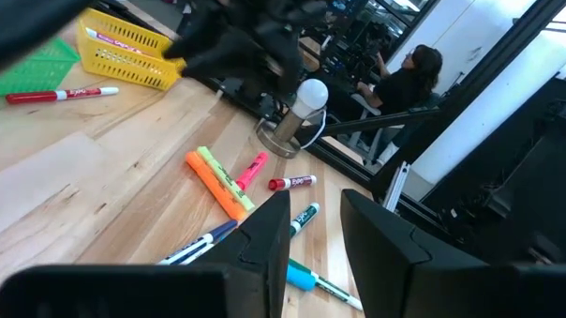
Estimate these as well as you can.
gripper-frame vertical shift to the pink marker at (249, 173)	Down 5.2 inches
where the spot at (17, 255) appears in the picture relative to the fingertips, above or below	Below
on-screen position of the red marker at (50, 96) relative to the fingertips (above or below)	Above
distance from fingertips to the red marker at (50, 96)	15.0 inches
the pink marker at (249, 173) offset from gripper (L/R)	Left 2.9 inches
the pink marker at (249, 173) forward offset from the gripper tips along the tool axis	12.8 inches
